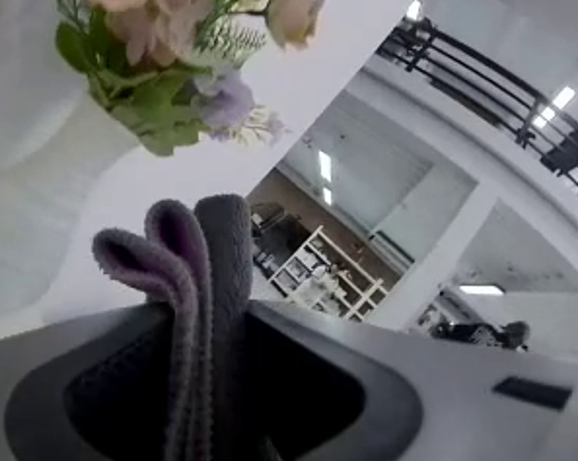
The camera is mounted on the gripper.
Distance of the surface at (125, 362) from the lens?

about 76 mm

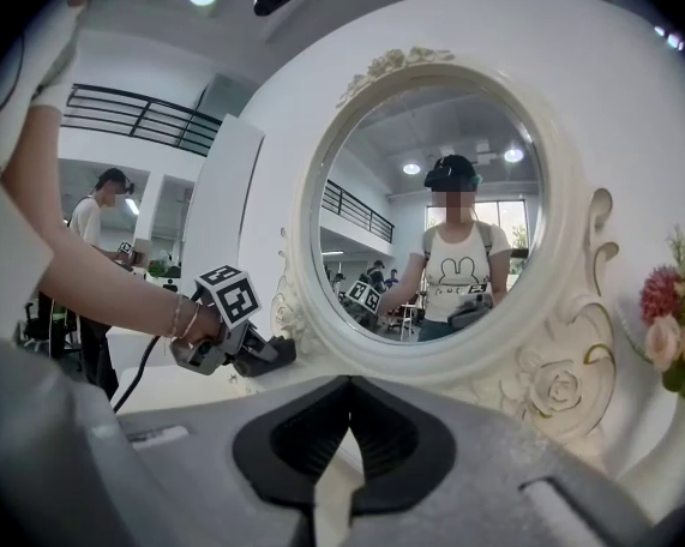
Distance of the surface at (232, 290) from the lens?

about 237 mm

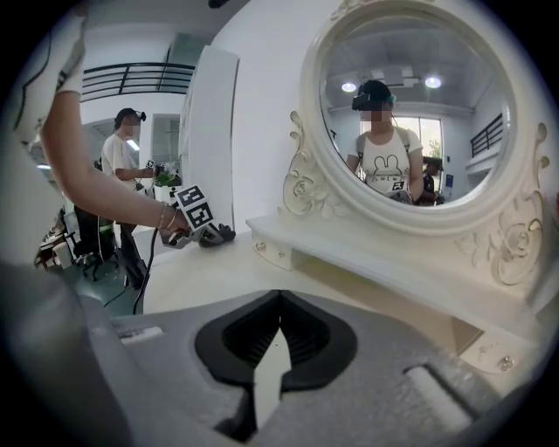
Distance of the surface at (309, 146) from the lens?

about 308 mm

